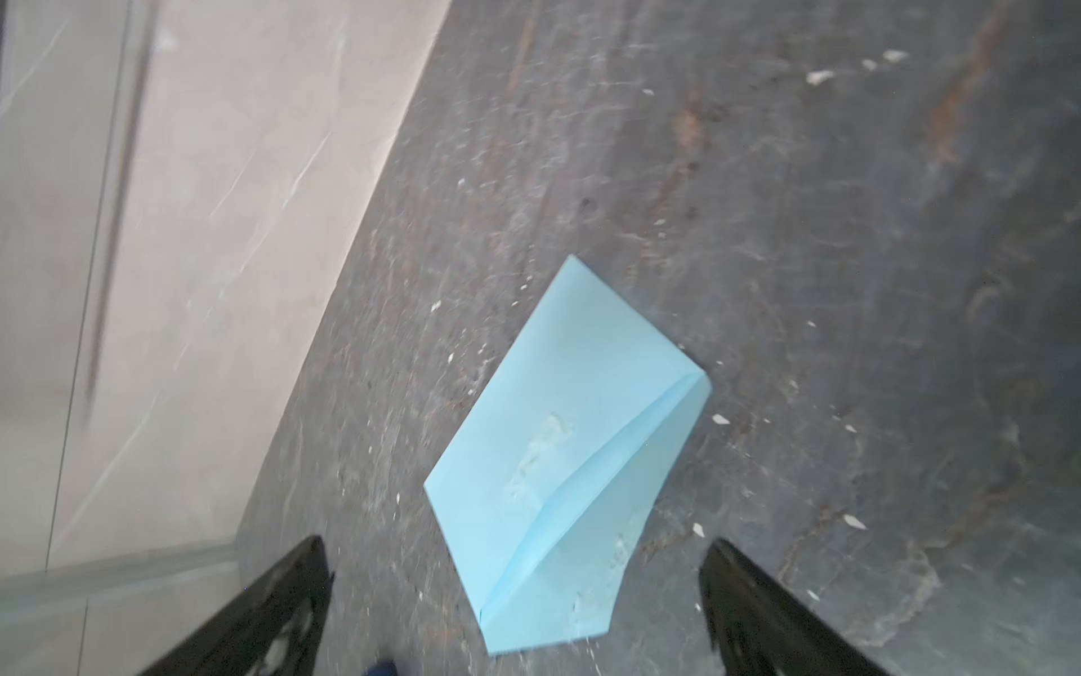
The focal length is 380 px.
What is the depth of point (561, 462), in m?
0.233
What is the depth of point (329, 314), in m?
0.514
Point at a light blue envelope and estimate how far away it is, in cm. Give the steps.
Pixel: (542, 487)
Edge pixels: (476, 618), (658, 331)
Apparent size = sqrt((658 - 476)^2 + (618 - 331)^2) = 340 px
True size ≈ 22.2 cm
Distance = focal length * true size / apparent size = 380 * 22.2 / 340 = 24.8 cm
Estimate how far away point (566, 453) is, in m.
0.232
